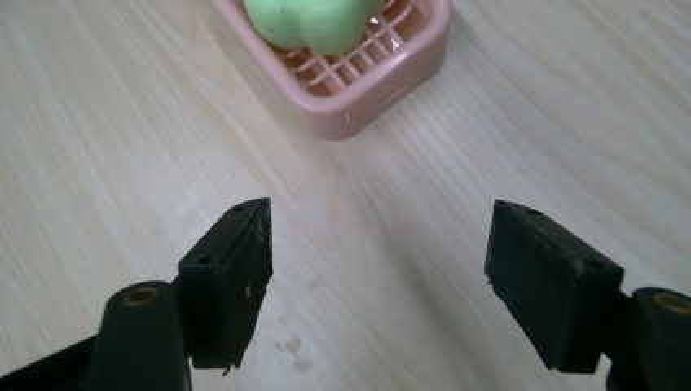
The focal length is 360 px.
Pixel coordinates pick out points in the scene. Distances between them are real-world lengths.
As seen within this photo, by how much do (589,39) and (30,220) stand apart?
0.312 metres

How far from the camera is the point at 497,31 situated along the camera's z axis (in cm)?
17.9

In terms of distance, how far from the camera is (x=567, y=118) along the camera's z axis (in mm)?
168

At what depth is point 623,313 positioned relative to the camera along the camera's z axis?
0.215 feet

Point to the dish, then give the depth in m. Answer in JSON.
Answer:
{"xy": [383, 85], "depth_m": 0.156}

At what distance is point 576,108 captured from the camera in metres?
0.168

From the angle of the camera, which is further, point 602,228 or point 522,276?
point 602,228

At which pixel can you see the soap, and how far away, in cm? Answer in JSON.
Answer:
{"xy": [315, 21], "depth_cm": 14.1}

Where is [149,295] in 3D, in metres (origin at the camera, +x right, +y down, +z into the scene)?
(-0.035, 0.018, 0.063)

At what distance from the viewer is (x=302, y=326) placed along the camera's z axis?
0.170 m

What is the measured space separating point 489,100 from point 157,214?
18.2cm

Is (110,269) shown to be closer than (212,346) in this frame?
No

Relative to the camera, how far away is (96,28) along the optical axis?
213 millimetres

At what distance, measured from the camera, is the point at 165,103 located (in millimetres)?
199

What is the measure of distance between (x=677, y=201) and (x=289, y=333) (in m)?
0.186

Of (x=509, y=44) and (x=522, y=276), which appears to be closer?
(x=522, y=276)

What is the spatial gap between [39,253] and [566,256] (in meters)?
0.247

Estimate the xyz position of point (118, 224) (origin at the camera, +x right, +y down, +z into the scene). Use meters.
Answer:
(-0.123, 0.016, 0.191)

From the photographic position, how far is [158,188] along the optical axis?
19.1 cm
